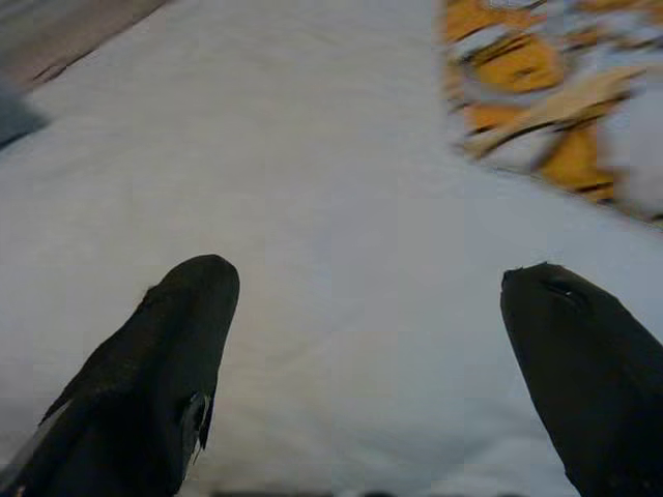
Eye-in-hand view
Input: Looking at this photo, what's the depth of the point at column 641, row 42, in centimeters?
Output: approximately 51.8 centimeters
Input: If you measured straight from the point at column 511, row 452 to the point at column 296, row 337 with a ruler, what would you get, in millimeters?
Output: approximately 169 millimeters
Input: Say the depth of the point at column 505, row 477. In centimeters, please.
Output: approximately 27.6 centimeters
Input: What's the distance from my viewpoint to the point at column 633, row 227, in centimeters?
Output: approximately 33.8 centimeters
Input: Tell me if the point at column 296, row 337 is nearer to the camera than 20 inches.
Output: yes
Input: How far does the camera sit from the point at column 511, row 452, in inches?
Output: approximately 10.9 inches
